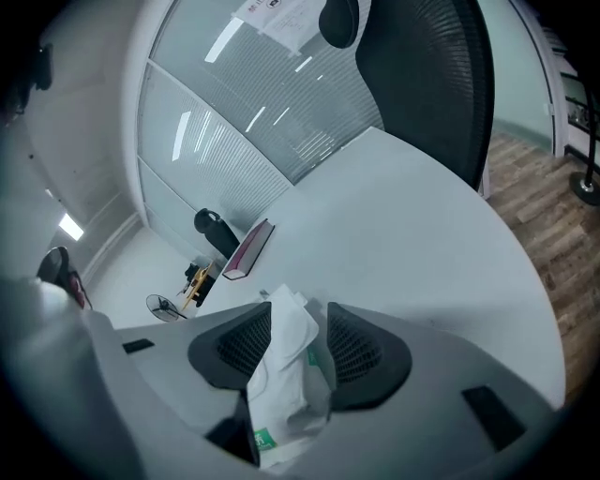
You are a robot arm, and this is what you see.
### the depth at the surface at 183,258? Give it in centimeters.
272.7cm

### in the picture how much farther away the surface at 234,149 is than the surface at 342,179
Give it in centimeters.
43.5cm

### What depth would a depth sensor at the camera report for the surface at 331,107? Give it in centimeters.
51.7cm

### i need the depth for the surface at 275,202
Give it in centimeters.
99.3cm

